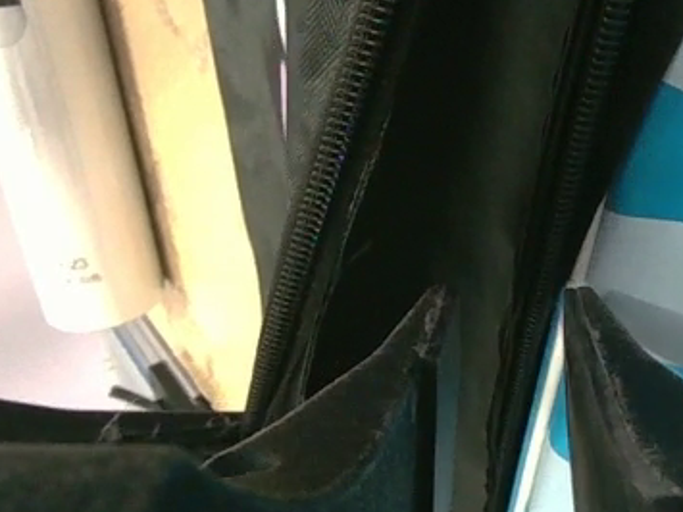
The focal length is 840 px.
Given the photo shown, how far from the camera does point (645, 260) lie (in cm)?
13.5

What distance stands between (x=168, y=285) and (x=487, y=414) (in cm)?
39.2

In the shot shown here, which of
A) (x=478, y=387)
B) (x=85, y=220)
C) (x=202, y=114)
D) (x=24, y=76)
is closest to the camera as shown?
(x=478, y=387)

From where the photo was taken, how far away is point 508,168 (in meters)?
0.132

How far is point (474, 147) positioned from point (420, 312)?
0.093ft

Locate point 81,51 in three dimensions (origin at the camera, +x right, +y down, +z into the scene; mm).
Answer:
(-124, -101, 440)

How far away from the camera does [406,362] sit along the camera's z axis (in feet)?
0.348

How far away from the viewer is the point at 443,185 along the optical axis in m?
0.139

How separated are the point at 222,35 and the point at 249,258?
0.106 metres

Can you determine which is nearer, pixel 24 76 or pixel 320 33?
pixel 320 33

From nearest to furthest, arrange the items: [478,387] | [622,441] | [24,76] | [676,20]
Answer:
[622,441] < [676,20] < [478,387] < [24,76]

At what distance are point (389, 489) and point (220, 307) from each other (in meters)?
0.381

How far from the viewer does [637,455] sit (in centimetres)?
7.2

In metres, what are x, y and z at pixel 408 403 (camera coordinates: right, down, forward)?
(0.008, 0.016, 0.095)

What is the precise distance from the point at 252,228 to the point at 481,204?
22.0 cm

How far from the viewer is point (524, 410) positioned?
0.543ft

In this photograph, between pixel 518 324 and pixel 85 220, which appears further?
pixel 85 220

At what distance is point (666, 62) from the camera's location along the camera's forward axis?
113 millimetres

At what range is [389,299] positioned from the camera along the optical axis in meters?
0.153

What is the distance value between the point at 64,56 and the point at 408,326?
35.9 centimetres

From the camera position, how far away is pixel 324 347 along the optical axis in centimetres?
15.4

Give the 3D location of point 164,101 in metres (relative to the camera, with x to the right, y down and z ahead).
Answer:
(-0.079, -0.072, 0.408)

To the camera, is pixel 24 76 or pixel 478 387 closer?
pixel 478 387
